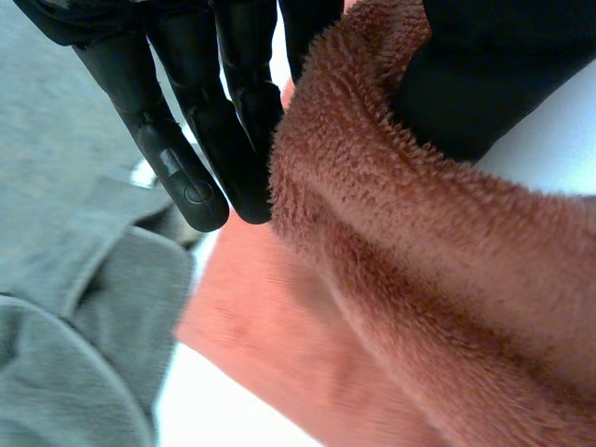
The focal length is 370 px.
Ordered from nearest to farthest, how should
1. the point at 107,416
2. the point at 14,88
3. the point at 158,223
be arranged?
the point at 107,416
the point at 158,223
the point at 14,88

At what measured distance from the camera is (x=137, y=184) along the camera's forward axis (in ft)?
1.310

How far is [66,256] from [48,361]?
0.300 ft

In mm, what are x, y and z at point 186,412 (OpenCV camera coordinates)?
(-74, 123, 240)

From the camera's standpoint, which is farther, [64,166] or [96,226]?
[64,166]

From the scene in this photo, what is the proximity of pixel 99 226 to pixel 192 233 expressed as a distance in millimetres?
101

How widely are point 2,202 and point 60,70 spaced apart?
0.753ft

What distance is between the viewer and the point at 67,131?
589 millimetres

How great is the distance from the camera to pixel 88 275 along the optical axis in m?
0.315

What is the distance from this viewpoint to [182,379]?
0.258 metres

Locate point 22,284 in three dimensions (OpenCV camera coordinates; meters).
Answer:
(-0.260, 0.055, 0.341)

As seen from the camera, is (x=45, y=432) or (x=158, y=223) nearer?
(x=45, y=432)

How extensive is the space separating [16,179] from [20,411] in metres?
0.458

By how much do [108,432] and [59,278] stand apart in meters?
0.150

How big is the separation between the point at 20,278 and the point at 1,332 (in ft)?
0.163

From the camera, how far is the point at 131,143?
2.064ft

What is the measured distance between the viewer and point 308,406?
17.2cm

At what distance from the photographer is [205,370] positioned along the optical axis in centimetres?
24.7

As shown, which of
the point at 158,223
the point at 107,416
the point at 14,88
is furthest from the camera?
the point at 14,88

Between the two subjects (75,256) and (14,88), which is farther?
(14,88)

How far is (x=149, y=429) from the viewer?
9.82 inches

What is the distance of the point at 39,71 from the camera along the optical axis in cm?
55.5

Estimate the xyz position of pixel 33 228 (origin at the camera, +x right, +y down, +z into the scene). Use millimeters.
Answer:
(-443, 3, 604)
